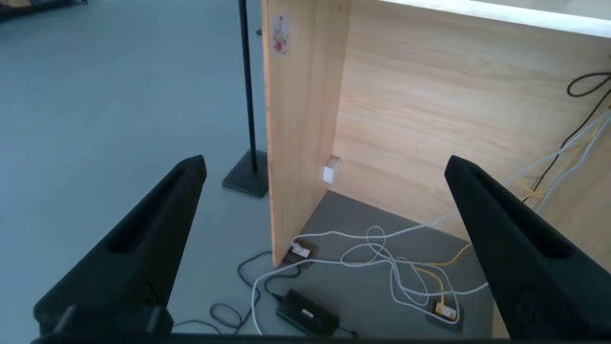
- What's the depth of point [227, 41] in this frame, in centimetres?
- 246.7cm.
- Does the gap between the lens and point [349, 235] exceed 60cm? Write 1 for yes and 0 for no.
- 1
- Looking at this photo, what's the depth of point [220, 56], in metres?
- 2.297m.
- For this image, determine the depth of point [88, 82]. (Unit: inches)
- 79.9in.
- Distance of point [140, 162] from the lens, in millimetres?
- 1537mm.
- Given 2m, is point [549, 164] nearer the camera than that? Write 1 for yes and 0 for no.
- 1
